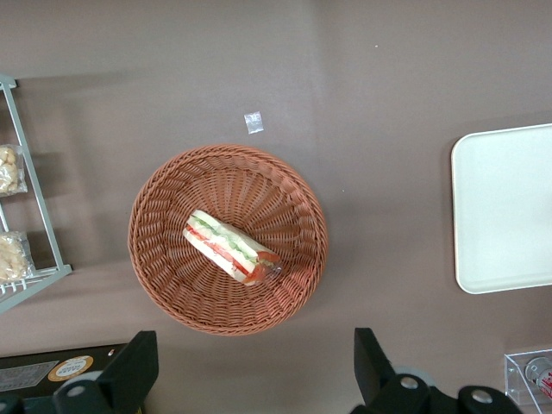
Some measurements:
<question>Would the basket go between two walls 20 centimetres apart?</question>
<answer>no</answer>
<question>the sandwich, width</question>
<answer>5.5 centimetres</answer>
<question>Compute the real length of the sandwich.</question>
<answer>14.9 centimetres</answer>
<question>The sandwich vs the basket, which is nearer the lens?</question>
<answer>the sandwich</answer>
